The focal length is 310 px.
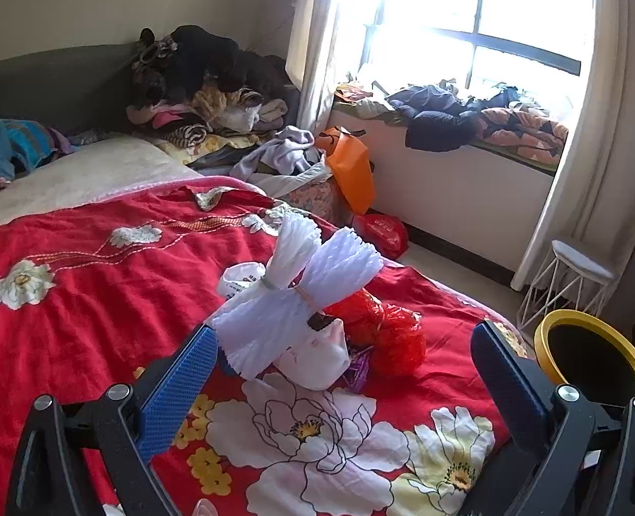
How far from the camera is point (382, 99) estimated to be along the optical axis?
5.576 ft

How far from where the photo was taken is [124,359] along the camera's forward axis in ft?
0.896

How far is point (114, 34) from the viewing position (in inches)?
53.20

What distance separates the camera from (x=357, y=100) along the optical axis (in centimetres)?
173.0

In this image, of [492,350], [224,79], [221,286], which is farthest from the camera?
[224,79]

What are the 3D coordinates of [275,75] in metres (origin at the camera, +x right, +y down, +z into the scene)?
(-0.281, -1.131, 1.689)

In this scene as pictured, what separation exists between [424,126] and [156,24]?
1.998 m

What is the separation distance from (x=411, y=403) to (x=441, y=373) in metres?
0.057

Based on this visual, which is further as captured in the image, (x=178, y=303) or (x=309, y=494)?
(x=178, y=303)

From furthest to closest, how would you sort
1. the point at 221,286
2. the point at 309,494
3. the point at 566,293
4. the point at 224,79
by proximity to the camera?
the point at 224,79, the point at 566,293, the point at 221,286, the point at 309,494

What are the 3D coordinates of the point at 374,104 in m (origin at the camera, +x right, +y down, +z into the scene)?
(0.320, -0.891, 1.630)

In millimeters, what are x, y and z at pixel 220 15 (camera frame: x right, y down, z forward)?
(-830, -1927, 1848)

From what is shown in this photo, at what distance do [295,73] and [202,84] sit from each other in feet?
1.959

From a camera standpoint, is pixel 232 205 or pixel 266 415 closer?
pixel 266 415

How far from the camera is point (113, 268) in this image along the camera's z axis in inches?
15.48

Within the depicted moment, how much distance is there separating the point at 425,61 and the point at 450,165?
1.097m

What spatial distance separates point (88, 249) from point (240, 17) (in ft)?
8.308

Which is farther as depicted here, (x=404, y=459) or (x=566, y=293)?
(x=566, y=293)

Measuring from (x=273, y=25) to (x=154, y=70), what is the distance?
3.858 feet

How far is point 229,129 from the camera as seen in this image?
1.609m

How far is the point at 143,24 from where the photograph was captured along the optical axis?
1.461 meters

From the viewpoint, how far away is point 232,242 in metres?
0.512

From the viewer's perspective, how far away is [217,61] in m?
1.357
